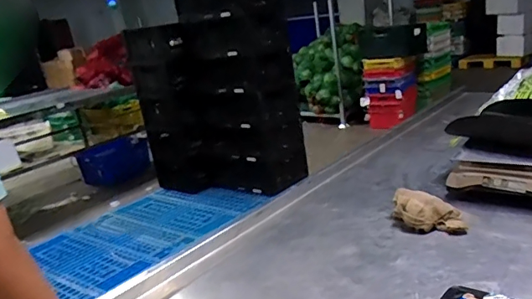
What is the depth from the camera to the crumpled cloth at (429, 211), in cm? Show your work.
Edge pixels: (392, 214), (467, 226)
Actual span parallel to the image plane: about 18.9 cm
Span in pixels = sqrt((467 - 392)^2 + (226 - 214)^2) = 76 px
Focal length: about 470 px
Distance from the camera = focal length * actual span / span in pixels = 470 * 18.9 / 76 = 116.9 cm
